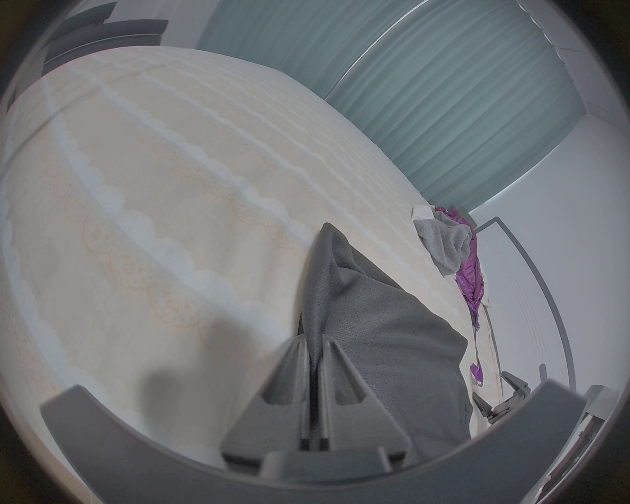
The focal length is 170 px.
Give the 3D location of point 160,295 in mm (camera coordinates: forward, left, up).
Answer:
(60, 71, -20)

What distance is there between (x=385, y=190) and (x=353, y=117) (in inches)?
48.57

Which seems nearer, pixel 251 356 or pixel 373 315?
pixel 251 356

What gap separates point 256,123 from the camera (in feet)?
0.612

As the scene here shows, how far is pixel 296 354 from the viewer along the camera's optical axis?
0.069m

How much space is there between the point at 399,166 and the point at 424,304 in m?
1.509

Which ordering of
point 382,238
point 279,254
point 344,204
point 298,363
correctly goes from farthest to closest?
point 382,238 > point 344,204 > point 279,254 > point 298,363

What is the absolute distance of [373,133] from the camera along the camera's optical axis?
1198 millimetres

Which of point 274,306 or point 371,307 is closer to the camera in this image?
point 274,306

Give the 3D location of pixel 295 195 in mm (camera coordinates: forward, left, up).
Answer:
(156, 18, 54)

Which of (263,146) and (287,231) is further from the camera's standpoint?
(263,146)

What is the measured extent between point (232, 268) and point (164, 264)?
0.119ft

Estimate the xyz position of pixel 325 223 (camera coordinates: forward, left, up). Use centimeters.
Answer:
(15.7, -1.1, 2.7)

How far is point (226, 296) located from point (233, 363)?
33 mm

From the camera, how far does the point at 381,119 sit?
3.637 ft

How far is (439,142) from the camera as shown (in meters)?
1.061

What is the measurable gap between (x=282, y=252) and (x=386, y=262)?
0.457ft

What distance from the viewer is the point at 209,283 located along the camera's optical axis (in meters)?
0.078

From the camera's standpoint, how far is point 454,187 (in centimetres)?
126.8

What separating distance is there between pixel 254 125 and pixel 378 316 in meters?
0.257

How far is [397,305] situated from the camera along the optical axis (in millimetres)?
144

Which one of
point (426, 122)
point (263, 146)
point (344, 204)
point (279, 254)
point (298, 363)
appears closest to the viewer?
point (298, 363)

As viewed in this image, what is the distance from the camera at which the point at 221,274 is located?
3.30 inches
